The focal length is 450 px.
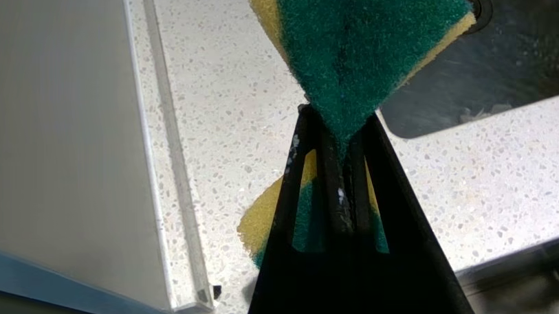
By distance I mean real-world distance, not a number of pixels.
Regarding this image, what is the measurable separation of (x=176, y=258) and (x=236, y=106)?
0.392 feet

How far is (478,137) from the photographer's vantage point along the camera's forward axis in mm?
309

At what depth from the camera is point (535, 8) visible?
640 millimetres

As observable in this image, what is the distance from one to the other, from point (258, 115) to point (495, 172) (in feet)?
0.56

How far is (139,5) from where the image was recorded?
1.155 ft

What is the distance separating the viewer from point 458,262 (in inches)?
10.78

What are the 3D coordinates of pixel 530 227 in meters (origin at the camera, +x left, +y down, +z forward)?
(-0.161, 0.045, 0.284)

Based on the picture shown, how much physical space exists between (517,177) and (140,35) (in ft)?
0.95

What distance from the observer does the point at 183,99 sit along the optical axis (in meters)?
0.34

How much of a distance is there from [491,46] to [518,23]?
6.3cm

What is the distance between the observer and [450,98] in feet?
1.93

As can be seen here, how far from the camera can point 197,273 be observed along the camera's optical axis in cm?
27.5

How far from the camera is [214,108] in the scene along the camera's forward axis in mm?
334

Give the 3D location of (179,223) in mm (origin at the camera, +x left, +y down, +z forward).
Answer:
(62, 41, 281)

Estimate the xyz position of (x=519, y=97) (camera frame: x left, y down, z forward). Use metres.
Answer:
(-0.322, -0.080, 0.585)

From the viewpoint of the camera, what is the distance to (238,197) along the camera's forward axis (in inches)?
12.10

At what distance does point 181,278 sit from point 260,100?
0.14 meters
